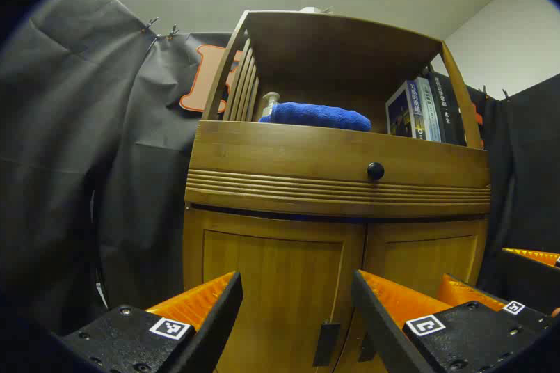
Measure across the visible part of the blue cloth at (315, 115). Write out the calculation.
True span ≈ 16.8 cm
Endpoints: (272, 111), (368, 120)
Span in the image = sqrt((368 - 272)^2 + (120 - 111)^2) = 96 px
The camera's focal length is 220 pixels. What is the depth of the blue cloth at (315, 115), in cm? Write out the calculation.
Distance = focal length * true span / span in the image = 220 * 16.8 / 96 = 38.5 cm
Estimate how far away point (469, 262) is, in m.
0.303
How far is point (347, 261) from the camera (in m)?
0.296
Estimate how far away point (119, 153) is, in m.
0.523
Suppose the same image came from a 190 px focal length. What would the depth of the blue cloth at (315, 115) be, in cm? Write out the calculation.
Distance = focal length * true span / span in the image = 190 * 16.8 / 96 = 33.2 cm
